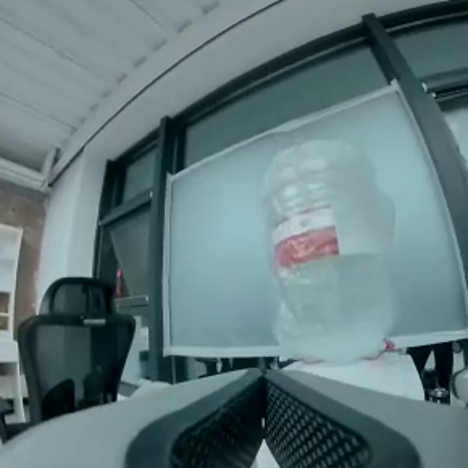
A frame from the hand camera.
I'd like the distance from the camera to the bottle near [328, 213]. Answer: ~43.6 cm
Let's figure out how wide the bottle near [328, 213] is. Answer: ~23.6 cm
